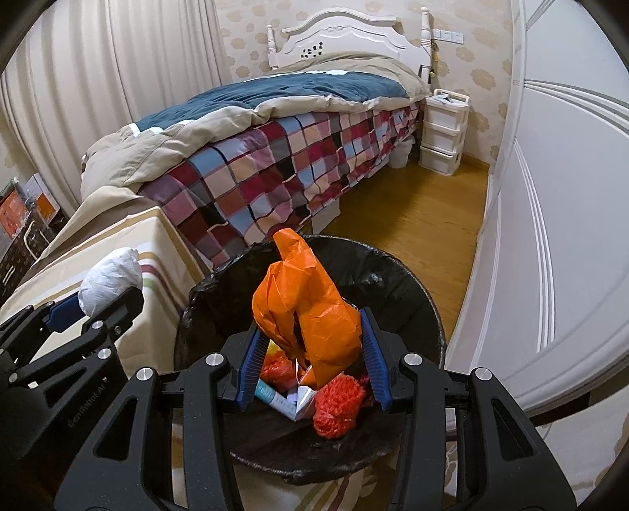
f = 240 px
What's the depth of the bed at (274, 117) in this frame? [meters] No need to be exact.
0.57
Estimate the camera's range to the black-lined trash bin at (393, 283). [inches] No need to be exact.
10
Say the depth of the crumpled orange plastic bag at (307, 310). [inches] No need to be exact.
4
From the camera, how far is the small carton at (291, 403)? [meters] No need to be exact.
0.25
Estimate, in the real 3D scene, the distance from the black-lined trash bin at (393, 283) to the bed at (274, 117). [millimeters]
541
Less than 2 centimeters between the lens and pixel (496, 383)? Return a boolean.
false
